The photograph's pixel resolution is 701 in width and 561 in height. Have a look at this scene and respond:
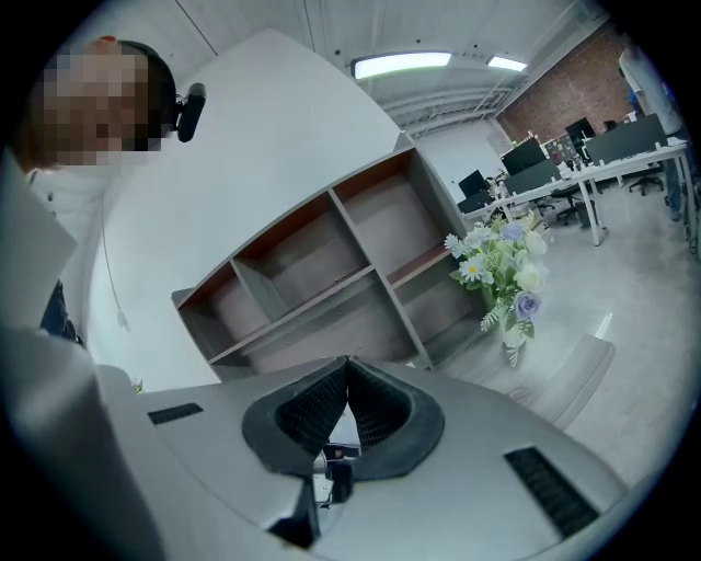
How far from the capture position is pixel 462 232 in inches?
15.19

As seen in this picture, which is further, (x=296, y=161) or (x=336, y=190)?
(x=296, y=161)

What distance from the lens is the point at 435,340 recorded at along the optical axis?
1.681 feet

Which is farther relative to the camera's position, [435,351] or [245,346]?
[245,346]

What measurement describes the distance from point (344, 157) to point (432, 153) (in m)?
3.691

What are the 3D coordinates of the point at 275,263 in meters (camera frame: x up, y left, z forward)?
(0.044, 0.249, 0.511)

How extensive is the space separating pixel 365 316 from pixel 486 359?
366 mm

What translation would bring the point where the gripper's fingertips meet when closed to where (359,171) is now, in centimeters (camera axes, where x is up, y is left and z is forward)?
(30.7, -2.7, 25.3)

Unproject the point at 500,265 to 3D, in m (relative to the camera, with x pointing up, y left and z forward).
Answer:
(0.017, -0.232, 0.208)

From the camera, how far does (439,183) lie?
1.185 feet

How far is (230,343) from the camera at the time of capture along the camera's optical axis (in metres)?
0.538

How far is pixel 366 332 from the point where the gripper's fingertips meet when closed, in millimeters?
444

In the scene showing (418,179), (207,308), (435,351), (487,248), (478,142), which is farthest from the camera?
(478,142)

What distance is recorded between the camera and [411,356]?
505 mm

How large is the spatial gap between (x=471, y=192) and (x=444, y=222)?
10.454ft

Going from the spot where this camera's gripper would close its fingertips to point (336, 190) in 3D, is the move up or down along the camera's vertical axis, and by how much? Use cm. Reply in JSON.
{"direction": "up", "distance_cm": 27.2}

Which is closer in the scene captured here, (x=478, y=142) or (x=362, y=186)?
(x=362, y=186)

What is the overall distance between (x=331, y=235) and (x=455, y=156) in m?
4.173

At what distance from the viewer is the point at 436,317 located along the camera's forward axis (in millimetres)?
527

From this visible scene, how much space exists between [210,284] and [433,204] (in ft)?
2.375

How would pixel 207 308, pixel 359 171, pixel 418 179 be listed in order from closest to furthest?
pixel 359 171 < pixel 418 179 < pixel 207 308

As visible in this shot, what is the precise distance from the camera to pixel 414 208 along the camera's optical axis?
0.490 metres

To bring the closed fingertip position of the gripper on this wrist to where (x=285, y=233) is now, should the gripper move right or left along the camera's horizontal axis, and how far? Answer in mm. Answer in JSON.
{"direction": "left", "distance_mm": 192}

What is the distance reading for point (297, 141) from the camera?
0.468 m

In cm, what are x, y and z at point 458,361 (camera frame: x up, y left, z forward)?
(-23.0, -29.1, 37.7)

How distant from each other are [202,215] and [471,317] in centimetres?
107.1

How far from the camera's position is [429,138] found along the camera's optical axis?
2801 mm
